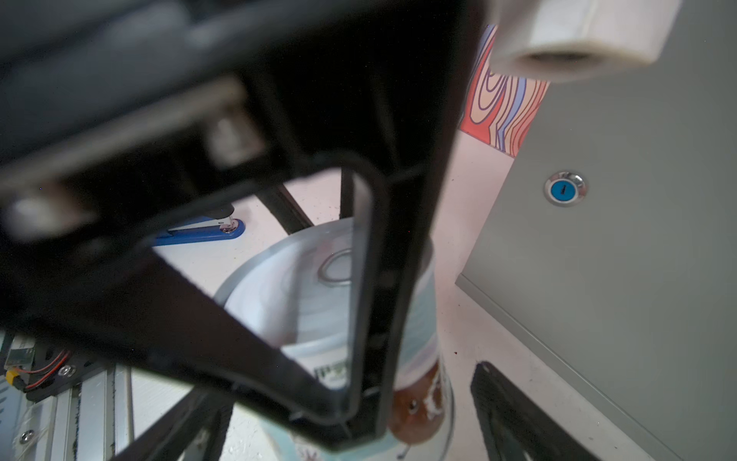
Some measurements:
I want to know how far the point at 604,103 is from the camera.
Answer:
162 mm
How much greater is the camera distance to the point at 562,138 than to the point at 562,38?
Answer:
121 mm
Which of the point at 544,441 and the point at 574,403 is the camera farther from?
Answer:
the point at 574,403
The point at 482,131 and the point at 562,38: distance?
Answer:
645 mm
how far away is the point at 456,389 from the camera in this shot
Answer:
264 mm
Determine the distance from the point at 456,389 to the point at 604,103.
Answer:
255 mm
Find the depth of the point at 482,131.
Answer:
627 mm
